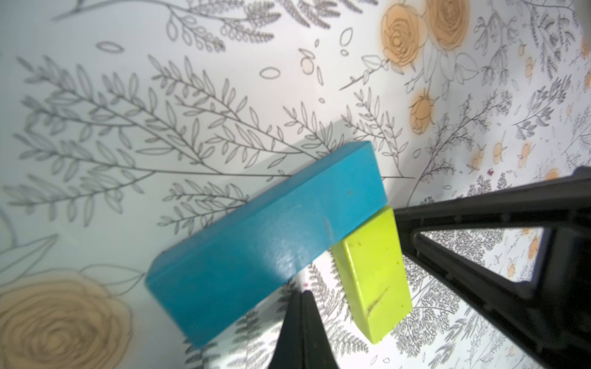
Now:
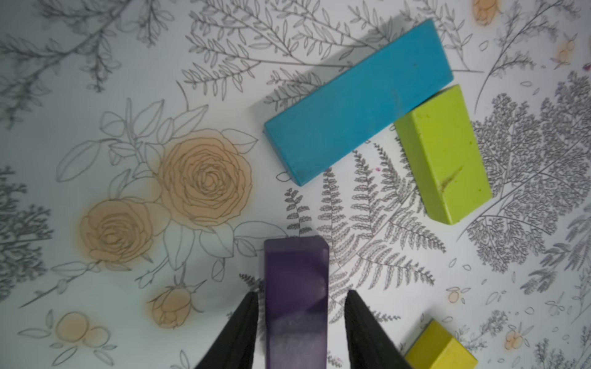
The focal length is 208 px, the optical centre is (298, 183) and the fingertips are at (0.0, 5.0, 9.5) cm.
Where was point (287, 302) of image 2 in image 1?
out of view
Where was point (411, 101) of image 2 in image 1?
[345, 228]
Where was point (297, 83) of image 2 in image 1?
[210, 197]
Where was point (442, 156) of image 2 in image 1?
[370, 280]
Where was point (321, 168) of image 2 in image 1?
[231, 322]
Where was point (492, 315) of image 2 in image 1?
out of view
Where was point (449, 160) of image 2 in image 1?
[377, 283]
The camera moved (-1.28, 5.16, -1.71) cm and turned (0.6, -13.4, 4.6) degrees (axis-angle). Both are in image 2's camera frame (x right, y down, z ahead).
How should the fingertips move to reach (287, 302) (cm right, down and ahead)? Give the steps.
Match in image 1: out of view, so can't triangulate
Estimated depth: about 8.9 cm
Right of the camera: about -0.4 cm
Down from the camera: about 4.8 cm
Offset = (right, down, depth) - fingertips = (-0.4, 4.8, 8.9) - (0.0, 5.0, 9.5) = (-0.4, -0.2, -0.6) cm
Would the fingertips close on that exact spot? yes
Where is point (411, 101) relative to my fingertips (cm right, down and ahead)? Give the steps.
Match in image 1: (345, 228)
Lens distortion: small
Corrected for the turn = (345, 228) rotated by (-0.6, 13.4, -4.6) degrees = (404, 228)
Disparity in y = 228 - 101 = 127 px
Pixels from centre = 228 - 183 = 45 px
Depth = (focal length * move down - pixels from centre * move ahead) / disparity = (208 * 5.16 - 45 * (-1.71)) / 127 = (1073.28 - (-76.95)) / 127 = 1150.23 / 127 = 9.1 cm
Right of the camera: about 4.9 cm
Down from the camera: about -3.3 cm
Offset = (right, down, depth) - fingertips = (4.9, -3.3, 9.1) - (0.0, 5.0, 9.5) = (4.9, -8.3, -0.4) cm
Would the fingertips close on that exact spot? no
